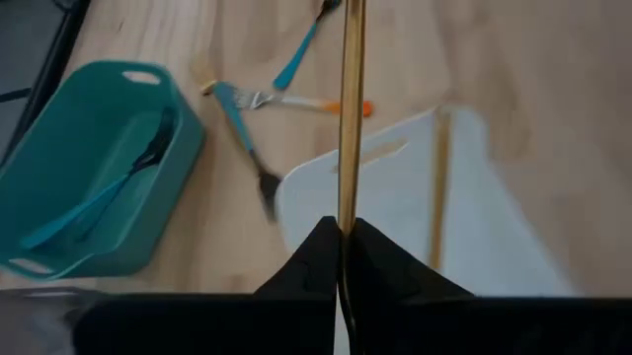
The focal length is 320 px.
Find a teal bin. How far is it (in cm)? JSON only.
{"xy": [91, 133], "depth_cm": 36.1}
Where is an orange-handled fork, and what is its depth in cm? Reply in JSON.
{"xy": [251, 100], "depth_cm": 35.7}
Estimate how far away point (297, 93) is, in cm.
34.6
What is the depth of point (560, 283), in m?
0.223
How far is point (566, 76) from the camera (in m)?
0.281
